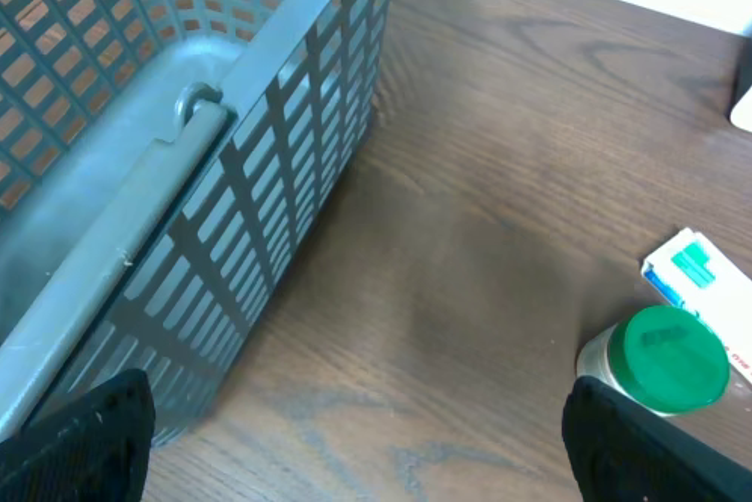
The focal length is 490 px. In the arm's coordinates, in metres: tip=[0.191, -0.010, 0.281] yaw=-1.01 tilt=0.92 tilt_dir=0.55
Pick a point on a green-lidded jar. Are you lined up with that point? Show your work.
Green-lidded jar: pixel (656, 357)
Going straight down, the gripper lands at: (351, 458)
Error right in the picture ≈ 0.191 m
Error up in the picture ≈ 0.056 m
Picture right, in the arm's axes = (cos(yaw), sin(yaw)) = (cos(-1.01), sin(-1.01)) = (0.532, -0.847)
Picture up, in the arm's axes = (-sin(yaw), cos(yaw)) = (0.847, 0.532)
Move = error right × picture right + error up × picture up = 0.191 × (0.532, -0.847) + 0.056 × (0.847, 0.532) = (0.149, -0.132) m
Target = tip + move = (0.191, -0.010) + (0.149, -0.132) = (0.340, -0.142) m
Length of the move = √(0.149² + (-0.132)²) = 0.199 m
Lined up (within 0.02 m)? 0.199 ≥ 0.02, so no
